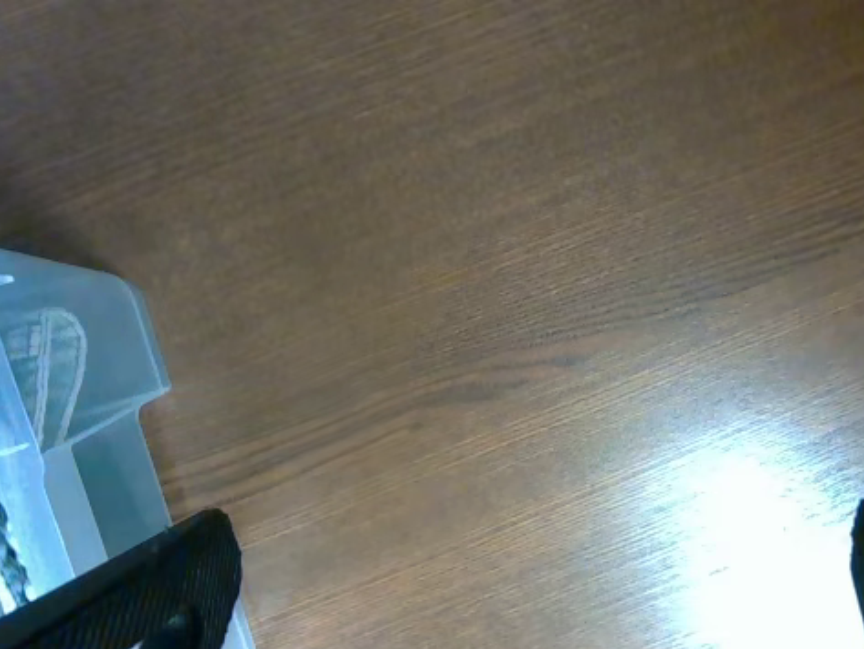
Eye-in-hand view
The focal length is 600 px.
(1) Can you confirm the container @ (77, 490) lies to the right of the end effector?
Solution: No.
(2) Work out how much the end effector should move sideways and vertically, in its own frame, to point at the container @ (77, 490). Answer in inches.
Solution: Left by 6.2 inches, down by 2.7 inches.
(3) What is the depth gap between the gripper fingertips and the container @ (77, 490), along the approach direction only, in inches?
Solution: Roughly 3.7 inches.
